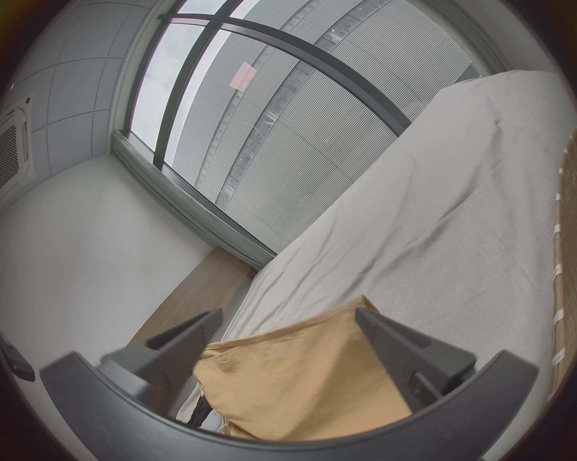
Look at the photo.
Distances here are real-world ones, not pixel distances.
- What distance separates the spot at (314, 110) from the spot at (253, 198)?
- Around 0.788 metres.
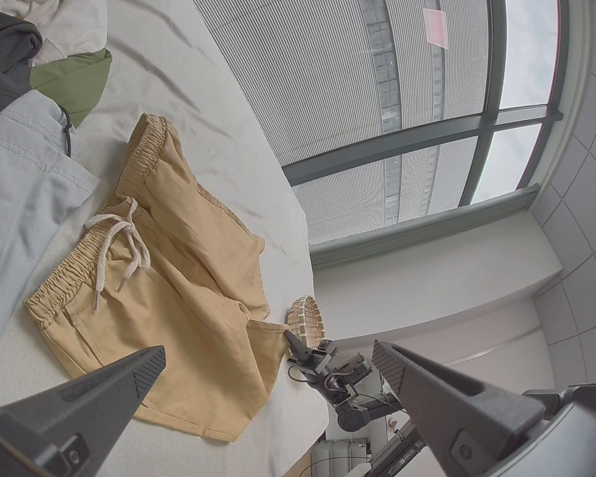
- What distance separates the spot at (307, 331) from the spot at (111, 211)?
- Around 0.819 metres.
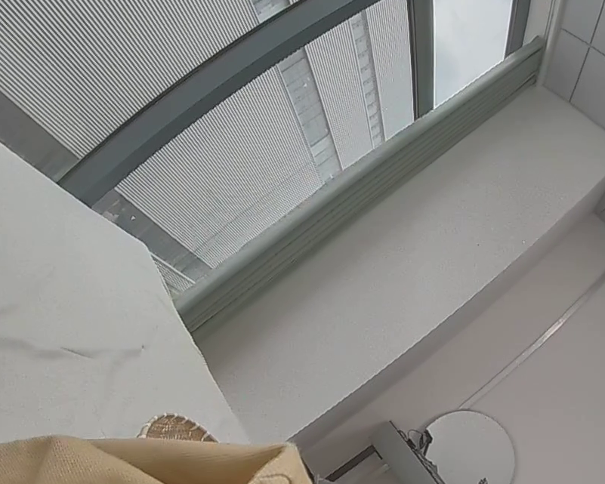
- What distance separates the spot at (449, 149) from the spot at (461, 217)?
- Around 0.463 metres.
